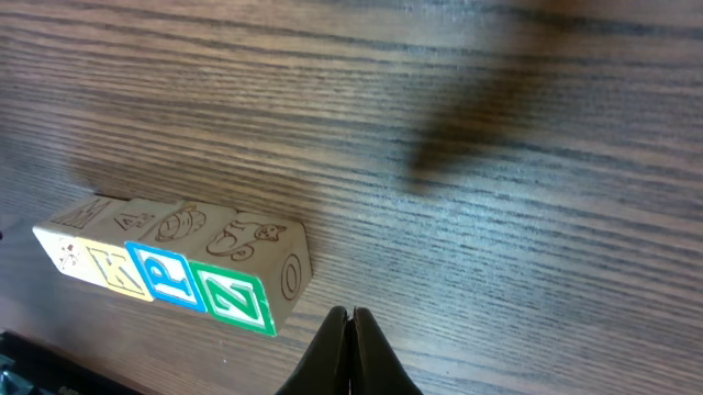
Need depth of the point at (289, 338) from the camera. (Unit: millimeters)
Its depth is about 183 millimeters.
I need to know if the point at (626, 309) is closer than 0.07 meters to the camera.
no
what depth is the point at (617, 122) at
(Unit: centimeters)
Estimated at 8.1 centimeters.
